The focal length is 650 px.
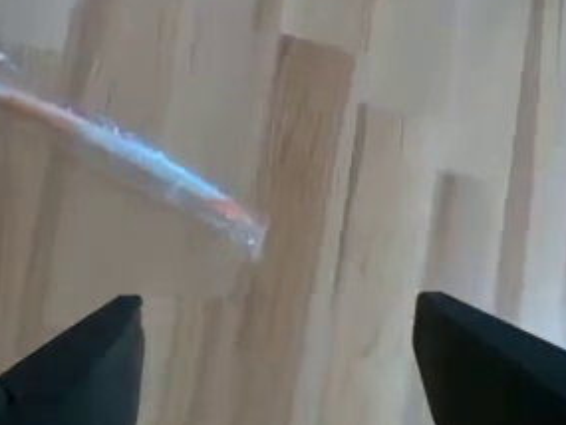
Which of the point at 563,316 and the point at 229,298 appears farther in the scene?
the point at 563,316

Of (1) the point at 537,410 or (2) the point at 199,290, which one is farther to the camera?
(2) the point at 199,290

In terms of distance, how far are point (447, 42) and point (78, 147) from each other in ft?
0.605

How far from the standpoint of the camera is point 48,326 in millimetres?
243

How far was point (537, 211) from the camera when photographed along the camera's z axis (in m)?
0.343

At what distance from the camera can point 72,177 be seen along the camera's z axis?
24.6cm

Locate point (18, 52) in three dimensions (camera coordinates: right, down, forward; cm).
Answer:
(-10.1, -6.1, 23.7)

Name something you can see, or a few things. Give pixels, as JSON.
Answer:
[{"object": "clear-wrapped toothbrush", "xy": [28, 100]}]

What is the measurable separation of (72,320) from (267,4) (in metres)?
0.156

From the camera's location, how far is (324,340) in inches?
11.54

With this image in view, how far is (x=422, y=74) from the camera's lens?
31.3cm

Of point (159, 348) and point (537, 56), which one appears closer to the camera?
point (159, 348)

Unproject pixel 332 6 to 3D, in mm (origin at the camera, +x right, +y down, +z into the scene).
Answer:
(22, -93, 292)

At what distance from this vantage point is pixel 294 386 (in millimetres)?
287

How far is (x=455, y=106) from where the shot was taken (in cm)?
32.1

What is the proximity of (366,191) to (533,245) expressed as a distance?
0.335ft

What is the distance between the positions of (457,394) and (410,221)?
0.222 metres

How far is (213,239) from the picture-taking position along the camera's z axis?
0.270m
